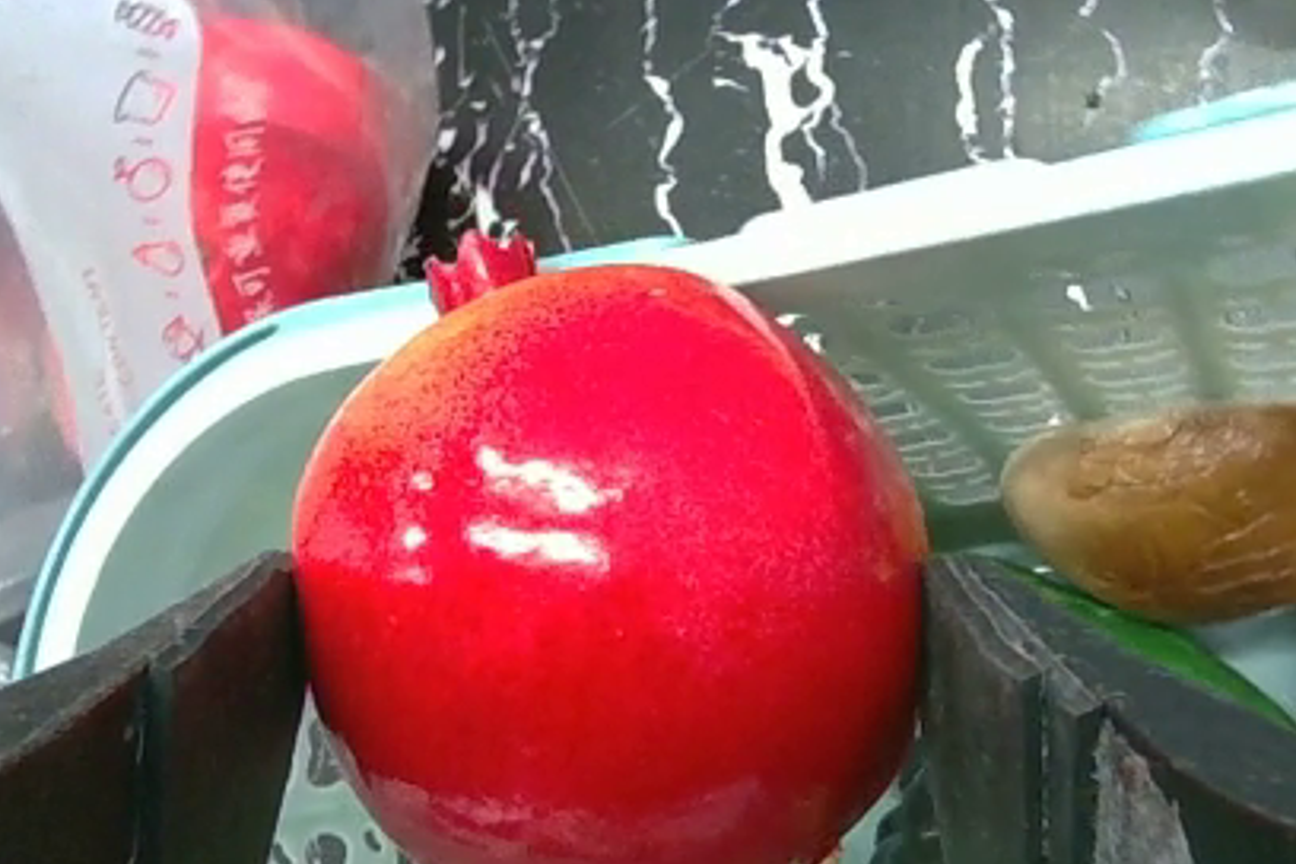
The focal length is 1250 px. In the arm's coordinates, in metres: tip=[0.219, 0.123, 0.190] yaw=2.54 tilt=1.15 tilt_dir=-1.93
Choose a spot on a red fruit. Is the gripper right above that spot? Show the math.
Red fruit: pixel (611, 538)
Going straight down, the gripper lands at: (620, 578)
Offset right in the picture ~ 0.014 m
Offset up in the picture ~ 0.001 m
Picture right, in the arm's axes = (cos(yaw), sin(yaw)) = (cos(2.54), sin(2.54)) = (-0.824, 0.566)
Picture up, in the arm's axes = (-sin(yaw), cos(yaw)) = (-0.566, -0.824)
Move = offset right * picture right + offset up * picture up = 0.014 * (-0.824, 0.566) + 0.001 * (-0.566, -0.824) = (-0.012, 0.007) m
Target = tip + move = (0.219, 0.123) + (-0.012, 0.007) = (0.207, 0.130) m
Length of the move = sqrt((-0.012)**2 + 0.007**2) = 0.014 m
Lined up (within 0.02 m)? 0.014 < 0.02, so yes
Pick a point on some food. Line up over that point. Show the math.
Food: pixel (1211, 513)
Going straight down, the gripper lands at: (620, 578)
Offset right in the picture ~ 0.059 m
Offset up in the picture ~ 0.018 m
Picture right, in the arm's axes = (cos(yaw), sin(yaw)) = (cos(2.54), sin(2.54)) = (-0.824, 0.566)
Picture up, in the arm's axes = (-sin(yaw), cos(yaw)) = (-0.566, -0.824)
Move = offset right * picture right + offset up * picture up = 0.059 * (-0.824, 0.566) + 0.018 * (-0.566, -0.824) = (-0.059, 0.019) m
Target = tip + move = (0.219, 0.123) + (-0.059, 0.019) = (0.160, 0.142) m
Length of the move = sqrt((-0.059)**2 + 0.019**2) = 0.062 m
Lined up to begin with (within 0.02 m)? 0.062 >= 0.02, so no
